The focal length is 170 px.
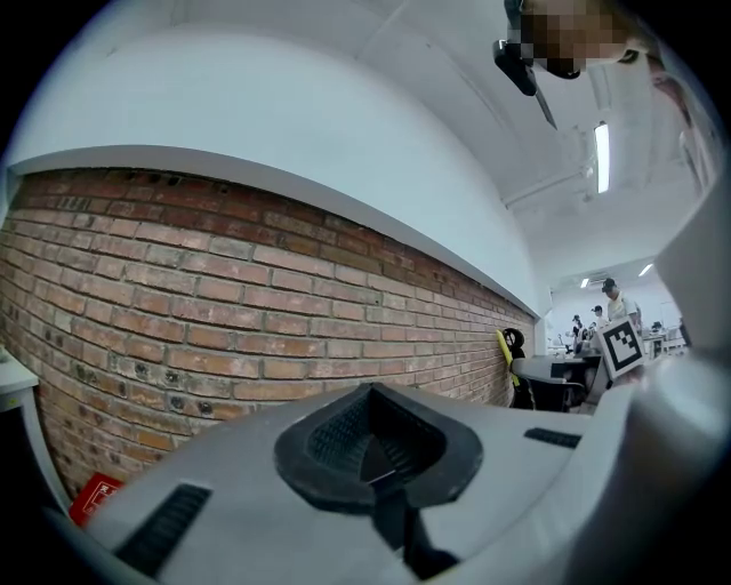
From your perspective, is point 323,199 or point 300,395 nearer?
point 300,395

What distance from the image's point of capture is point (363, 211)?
49.2 centimetres

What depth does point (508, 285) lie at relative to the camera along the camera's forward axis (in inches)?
44.14

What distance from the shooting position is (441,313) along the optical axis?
2.561 ft

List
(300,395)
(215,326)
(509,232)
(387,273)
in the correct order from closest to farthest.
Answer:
(215,326)
(300,395)
(387,273)
(509,232)

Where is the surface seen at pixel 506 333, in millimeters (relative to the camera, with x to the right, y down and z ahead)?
(1166, 331, 1189)

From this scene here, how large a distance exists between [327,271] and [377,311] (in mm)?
216

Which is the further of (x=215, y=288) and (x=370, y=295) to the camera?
(x=370, y=295)

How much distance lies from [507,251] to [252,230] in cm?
183.8

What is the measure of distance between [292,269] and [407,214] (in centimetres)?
41.0

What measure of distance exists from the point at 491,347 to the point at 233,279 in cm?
148.5

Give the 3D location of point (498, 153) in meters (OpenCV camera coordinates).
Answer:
(1.606, -1.709, 1.438)

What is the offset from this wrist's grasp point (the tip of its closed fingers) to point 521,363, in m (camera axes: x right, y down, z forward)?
(0.209, 0.046, 0.073)

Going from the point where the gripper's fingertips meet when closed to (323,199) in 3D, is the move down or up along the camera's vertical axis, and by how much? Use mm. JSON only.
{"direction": "up", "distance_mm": 320}

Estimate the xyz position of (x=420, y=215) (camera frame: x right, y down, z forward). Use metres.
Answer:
(0.201, -0.291, 0.593)

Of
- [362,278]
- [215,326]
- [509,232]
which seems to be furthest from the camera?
[509,232]

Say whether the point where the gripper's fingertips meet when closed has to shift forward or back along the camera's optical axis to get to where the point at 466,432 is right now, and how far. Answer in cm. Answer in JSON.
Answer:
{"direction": "back", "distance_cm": 6.4}

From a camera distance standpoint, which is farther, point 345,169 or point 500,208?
point 500,208

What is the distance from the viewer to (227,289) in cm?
36.1

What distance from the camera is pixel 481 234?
3.077 feet

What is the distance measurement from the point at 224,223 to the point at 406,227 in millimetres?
550

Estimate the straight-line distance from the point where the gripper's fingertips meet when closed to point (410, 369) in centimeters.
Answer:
58.4

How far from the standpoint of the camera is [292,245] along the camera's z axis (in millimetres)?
470

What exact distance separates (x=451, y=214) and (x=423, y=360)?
0.694 meters

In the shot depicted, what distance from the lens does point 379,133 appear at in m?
0.579

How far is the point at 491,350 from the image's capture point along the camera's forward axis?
1.058 metres

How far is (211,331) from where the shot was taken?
1.062 feet
